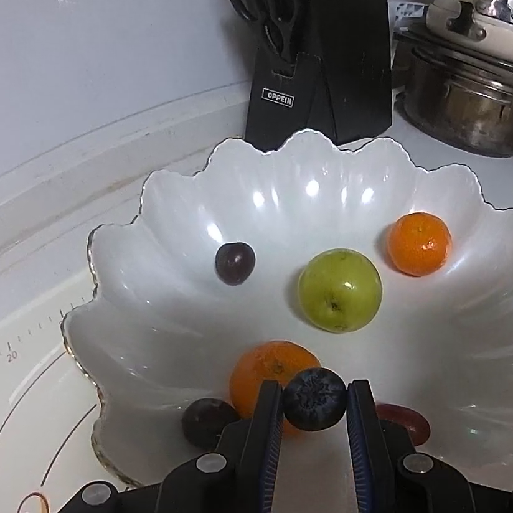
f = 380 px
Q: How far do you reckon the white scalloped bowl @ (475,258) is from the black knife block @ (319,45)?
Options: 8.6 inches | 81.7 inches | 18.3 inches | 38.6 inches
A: 8.6 inches
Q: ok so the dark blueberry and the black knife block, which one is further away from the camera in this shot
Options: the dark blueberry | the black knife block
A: the black knife block
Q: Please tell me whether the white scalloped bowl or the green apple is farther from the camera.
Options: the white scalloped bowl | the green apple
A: the white scalloped bowl
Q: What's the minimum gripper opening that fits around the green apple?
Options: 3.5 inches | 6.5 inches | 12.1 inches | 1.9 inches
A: 1.9 inches
